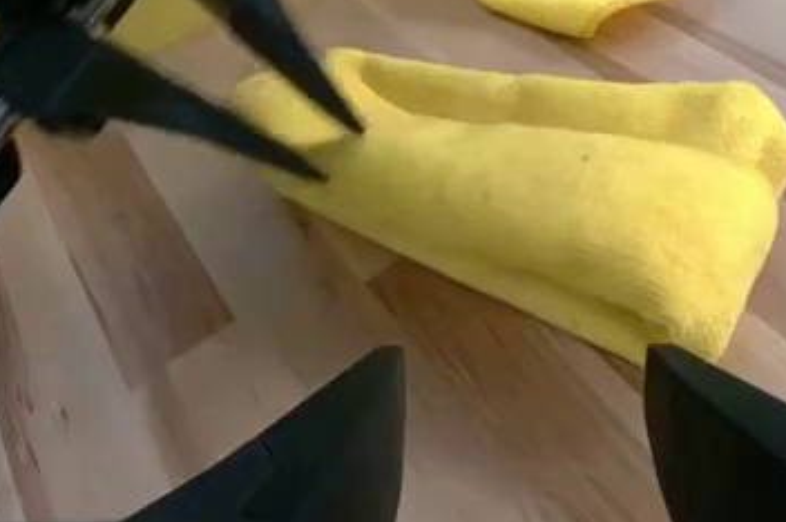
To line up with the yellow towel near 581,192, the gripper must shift right.
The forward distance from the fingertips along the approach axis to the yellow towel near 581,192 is 102 millimeters.
